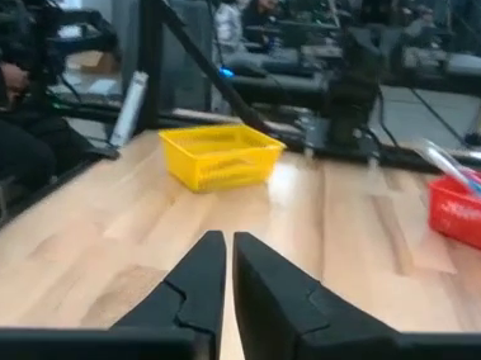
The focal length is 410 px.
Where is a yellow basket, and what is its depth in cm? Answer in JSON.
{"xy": [220, 156], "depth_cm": 53.5}
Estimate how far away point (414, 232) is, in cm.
49.2
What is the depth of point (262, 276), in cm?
7.8
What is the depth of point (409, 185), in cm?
62.8
